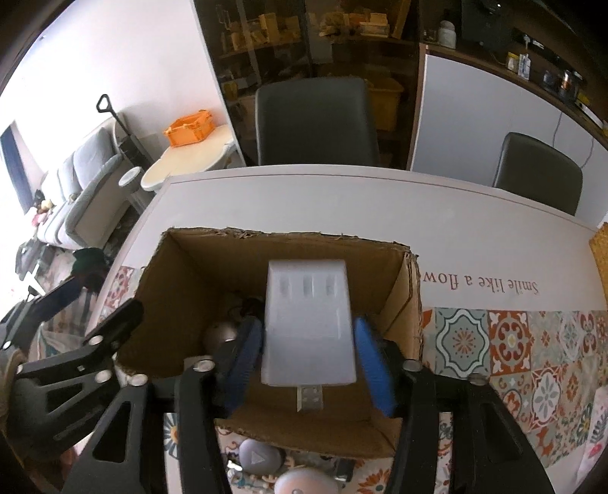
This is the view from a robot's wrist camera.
A string stretched from the spot at <208, 235> to the spot at <480, 125> would measure 98 cm.
The depth of the spot at <310, 71> is 71 cm.
The distance from the camera to the spot at <162, 183> is 103 cm.
The depth of the spot at <480, 125> is 59 cm.
The spot at <310, 71> and the spot at <162, 183> are 92 cm apart.
From the viewpoint of this photo, the spot at <219, 256> is 22 cm away.
The distance from the spot at <219, 256> to the spot at <443, 306> is 29 cm.
Looking through the camera, the spot at <250, 347> is about 10 cm away.
